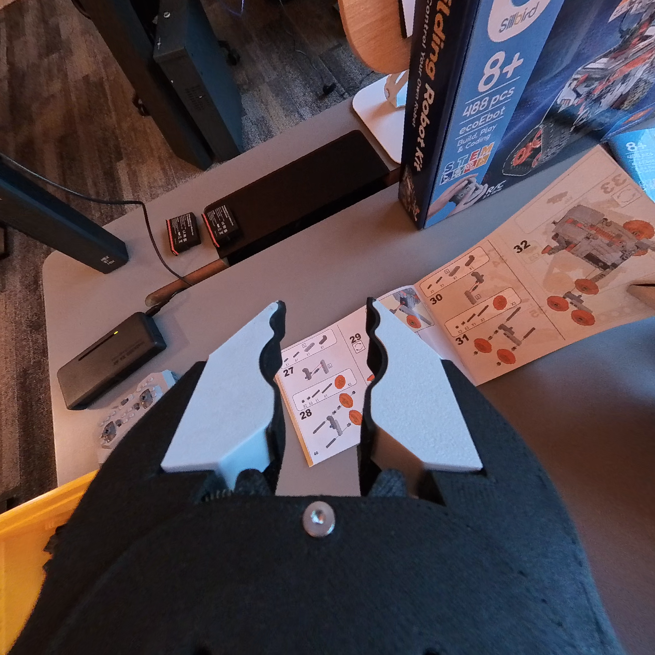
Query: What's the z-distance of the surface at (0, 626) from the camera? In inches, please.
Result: About 9.3 inches
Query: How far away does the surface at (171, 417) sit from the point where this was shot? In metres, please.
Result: About 0.074 metres
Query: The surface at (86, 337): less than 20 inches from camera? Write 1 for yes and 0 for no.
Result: 1
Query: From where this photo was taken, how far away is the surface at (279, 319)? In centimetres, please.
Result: About 12.3 centimetres
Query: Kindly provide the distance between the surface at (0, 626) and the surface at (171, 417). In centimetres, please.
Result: About 37.0 centimetres
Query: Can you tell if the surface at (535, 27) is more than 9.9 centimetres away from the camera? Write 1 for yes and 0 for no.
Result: 1
